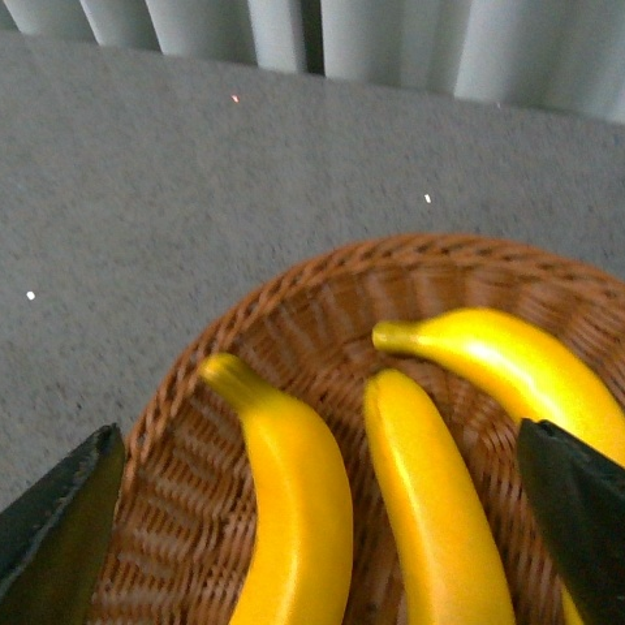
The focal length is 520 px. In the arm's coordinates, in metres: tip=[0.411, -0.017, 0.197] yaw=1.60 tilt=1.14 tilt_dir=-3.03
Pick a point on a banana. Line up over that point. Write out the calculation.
Banana: pixel (447, 547)
Going straight down, the gripper lands at: (328, 555)
Offset right in the picture ≈ 0.044 m
Offset up in the picture ≈ 0.001 m
Picture right, in the arm's axes = (cos(yaw), sin(yaw)) = (cos(1.60), sin(1.60)) = (-0.029, 1.000)
Picture up, in the arm's axes = (-sin(yaw), cos(yaw)) = (-1.000, -0.029)
Move = offset right × picture right + offset up × picture up = 0.044 × (-0.029, 1.000) + 0.001 × (-1.000, -0.029) = (-0.002, 0.044) m
New position = tip + move = (0.411, -0.017) + (-0.002, 0.044) = (0.409, 0.027) m
Length of the move = √((-0.002)² + 0.044²) = 0.044 m
Lined up before moving (within 0.02 m)? 0.044 ≥ 0.02, so no
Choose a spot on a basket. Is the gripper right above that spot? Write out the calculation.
Basket: pixel (184, 534)
Going straight down, the gripper lands at: (328, 555)
Offset right in the picture ≈ -0.067 m
Offset up in the picture ≈ 0.016 m
Picture right, in the arm's axes = (cos(yaw), sin(yaw)) = (cos(1.60), sin(1.60)) = (-0.029, 1.000)
Picture up, in the arm's axes = (-sin(yaw), cos(yaw)) = (-1.000, -0.029)
Move = offset right × picture right + offset up × picture up = -0.067 × (-0.029, 1.000) + 0.016 × (-1.000, -0.029) = (-0.014, -0.067) m
New position = tip + move = (0.411, -0.017) + (-0.014, -0.067) = (0.397, -0.084) m
Length of the move = √((-0.014)² + (-0.067)²) = 0.068 m
Lined up (within 0.02 m)? 0.068 ≥ 0.02, so no
